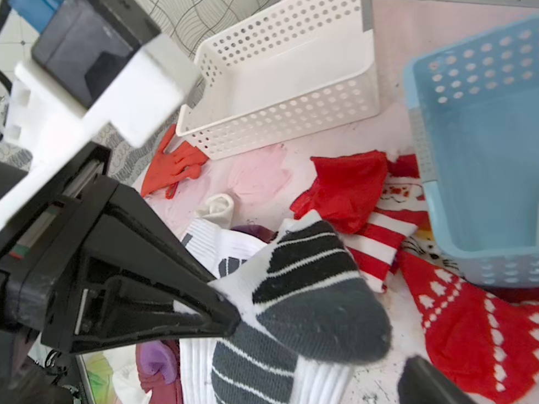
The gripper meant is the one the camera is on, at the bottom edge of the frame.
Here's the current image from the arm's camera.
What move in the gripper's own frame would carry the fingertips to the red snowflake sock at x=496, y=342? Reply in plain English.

It's 21.0 cm right, 14.6 cm down and 13.6 cm forward.

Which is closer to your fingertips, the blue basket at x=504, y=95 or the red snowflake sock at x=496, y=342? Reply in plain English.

The red snowflake sock is the closer one.

